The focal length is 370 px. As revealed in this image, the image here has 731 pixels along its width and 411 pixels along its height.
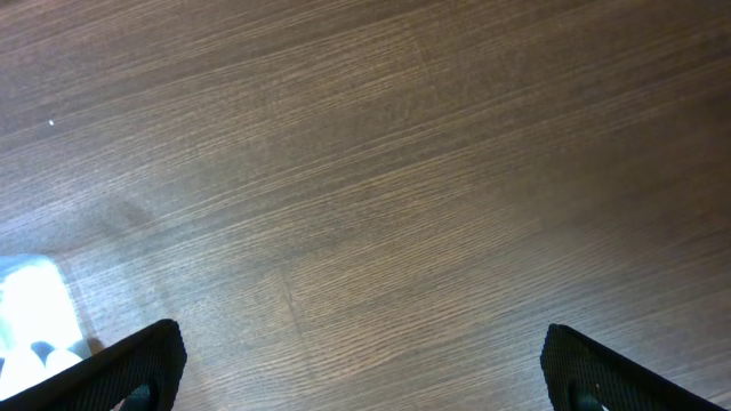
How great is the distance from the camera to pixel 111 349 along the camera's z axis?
0.07 meters

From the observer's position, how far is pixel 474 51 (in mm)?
303

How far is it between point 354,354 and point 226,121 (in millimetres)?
214

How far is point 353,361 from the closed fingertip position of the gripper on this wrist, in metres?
0.22

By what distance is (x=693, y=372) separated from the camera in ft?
0.96

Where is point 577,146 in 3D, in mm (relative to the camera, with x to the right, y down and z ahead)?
(175, -47, 300)

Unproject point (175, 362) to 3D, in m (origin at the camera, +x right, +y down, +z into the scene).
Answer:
(-0.046, 0.039, 0.091)

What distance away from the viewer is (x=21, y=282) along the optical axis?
0.30 m

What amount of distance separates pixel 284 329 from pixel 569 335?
248mm

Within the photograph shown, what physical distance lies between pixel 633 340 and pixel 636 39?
9.70 inches

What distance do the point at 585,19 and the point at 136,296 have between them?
43.2 cm

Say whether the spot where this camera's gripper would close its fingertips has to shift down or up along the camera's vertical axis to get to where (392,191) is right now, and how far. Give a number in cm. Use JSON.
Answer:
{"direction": "up", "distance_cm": 4.5}

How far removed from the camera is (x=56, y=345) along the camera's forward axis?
294 millimetres

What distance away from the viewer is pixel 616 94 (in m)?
0.30

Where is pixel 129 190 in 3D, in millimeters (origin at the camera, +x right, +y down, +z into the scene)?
(-189, -11, 300)

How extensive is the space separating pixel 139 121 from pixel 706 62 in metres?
0.47

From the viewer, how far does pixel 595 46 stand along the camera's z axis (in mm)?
303

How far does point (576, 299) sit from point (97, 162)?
1.324ft

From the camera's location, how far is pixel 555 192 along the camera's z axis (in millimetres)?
299

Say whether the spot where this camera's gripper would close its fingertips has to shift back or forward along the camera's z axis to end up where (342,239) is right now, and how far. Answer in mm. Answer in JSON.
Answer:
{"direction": "forward", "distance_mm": 203}

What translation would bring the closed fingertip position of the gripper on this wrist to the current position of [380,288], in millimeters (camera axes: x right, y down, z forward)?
(15, 32, 202)

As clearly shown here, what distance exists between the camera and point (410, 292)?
0.30 meters
